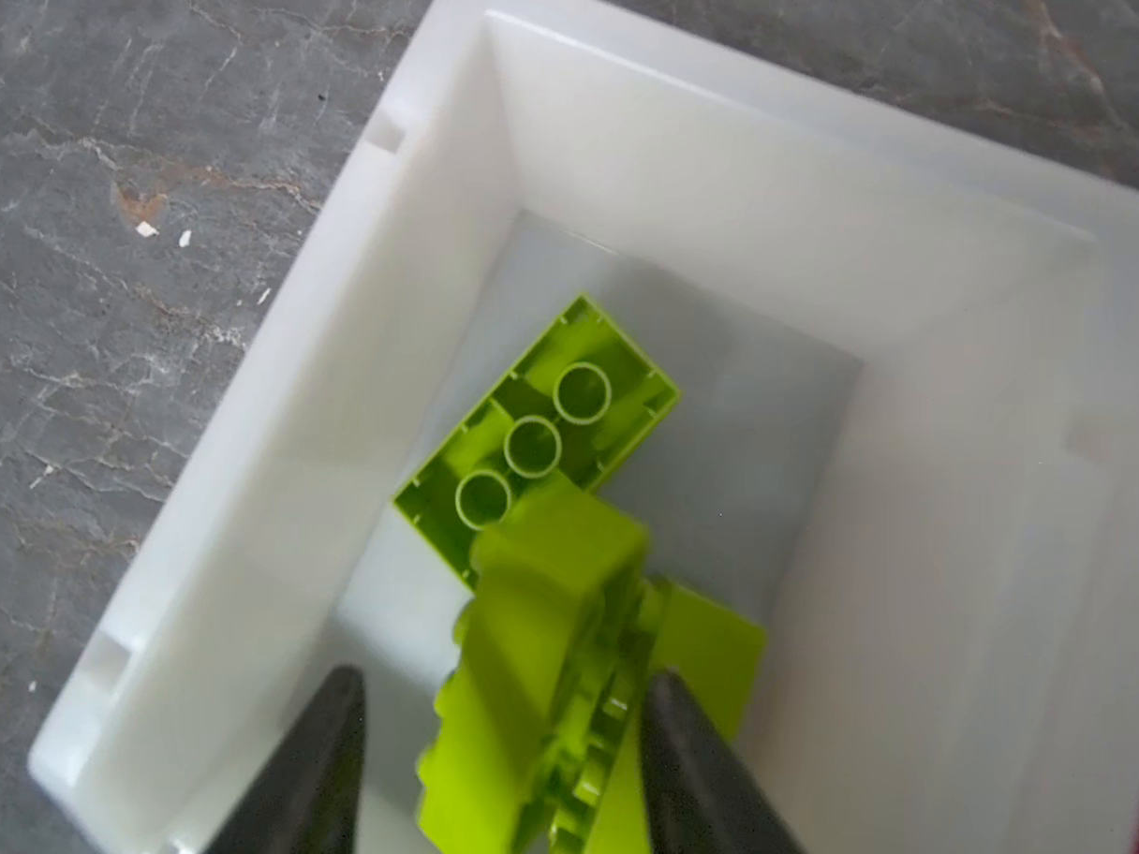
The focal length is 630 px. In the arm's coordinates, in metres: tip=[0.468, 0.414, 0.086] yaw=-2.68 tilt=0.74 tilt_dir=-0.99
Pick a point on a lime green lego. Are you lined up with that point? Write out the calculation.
Lime green lego: at (572, 409)
Where the gripper would land, going straight down: (512, 661)
Gap right in the image ~ 0.013 m
Gap up in the image ~ 0.046 m
Image right, in the arm's axes = (cos(yaw), sin(yaw)) = (cos(-2.68), sin(-2.68)) = (-0.895, -0.445)
Image up, in the arm's axes = (-sin(yaw), cos(yaw)) = (0.445, -0.895)
Move = gap right * image right + gap up * image up = 0.013 * (-0.895, -0.445) + 0.046 * (0.445, -0.895) = (0.009, -0.047) m
Target = tip + move = (0.468, 0.414) + (0.009, -0.047) = (0.477, 0.367) m
Length of the move = sqrt(0.009**2 + (-0.047)**2) = 0.048 m
Lined up (within 0.02 m)? 0.048 >= 0.02, so no
